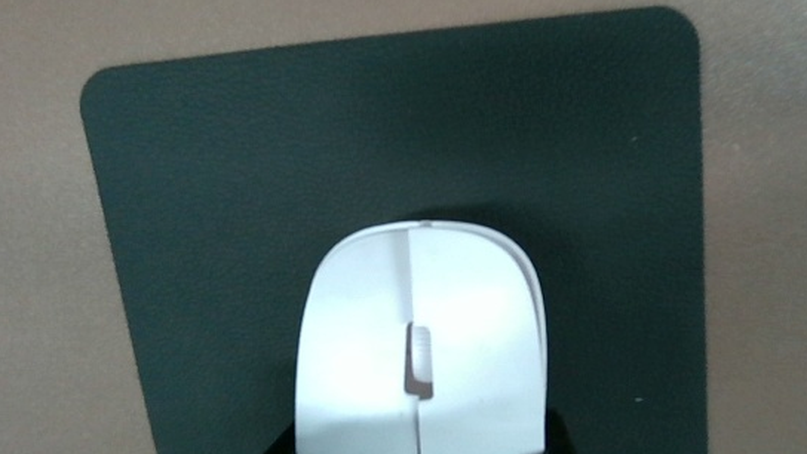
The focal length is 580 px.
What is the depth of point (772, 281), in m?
0.16
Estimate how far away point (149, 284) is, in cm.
15.9
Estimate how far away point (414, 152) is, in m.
0.15
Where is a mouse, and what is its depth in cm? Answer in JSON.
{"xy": [422, 376], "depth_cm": 12.5}
